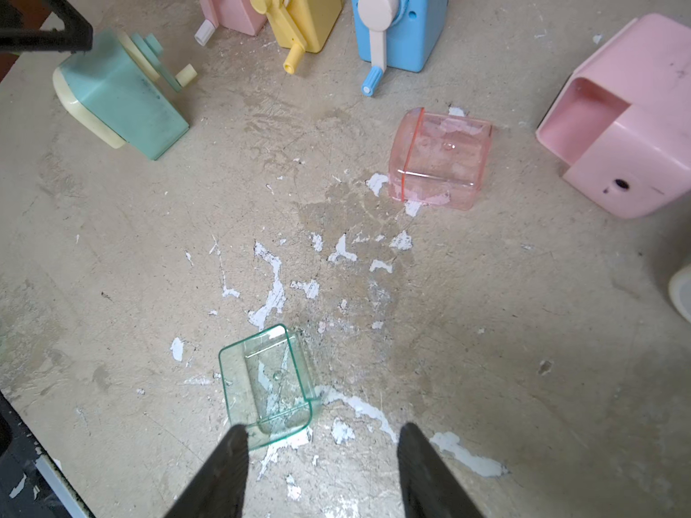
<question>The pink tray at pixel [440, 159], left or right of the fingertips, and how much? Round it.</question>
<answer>Right by 0.08 m</answer>
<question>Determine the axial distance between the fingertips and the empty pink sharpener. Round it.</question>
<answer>0.10 m</answer>
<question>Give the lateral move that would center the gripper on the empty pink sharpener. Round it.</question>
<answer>Right by 0.16 m</answer>
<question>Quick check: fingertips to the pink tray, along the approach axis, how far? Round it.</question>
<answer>0.14 m</answer>
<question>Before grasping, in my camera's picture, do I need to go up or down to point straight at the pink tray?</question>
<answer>Up</answer>
